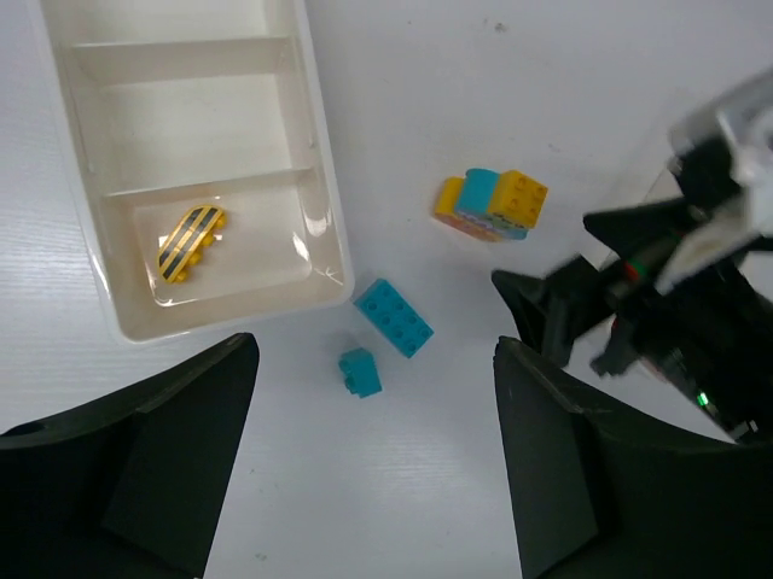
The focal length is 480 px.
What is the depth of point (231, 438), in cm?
12.8
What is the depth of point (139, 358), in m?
0.349
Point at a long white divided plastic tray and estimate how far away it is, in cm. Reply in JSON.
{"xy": [189, 99], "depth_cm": 34.8}
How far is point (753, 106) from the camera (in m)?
0.155
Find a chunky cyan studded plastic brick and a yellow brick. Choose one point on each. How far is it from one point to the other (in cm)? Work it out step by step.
Chunky cyan studded plastic brick: pixel (382, 304), depth ~ 38.4 cm
Yellow brick: pixel (519, 196), depth ~ 33.0 cm
Offset in the image plane ~ 12.3 cm
Depth offset = 38.4 - 33.0 = 5.4 cm
Distance = sqrt(offset in the image plane**2 + depth offset**2) = sqrt(12.3**2 + 5.4**2) = 13.4 cm
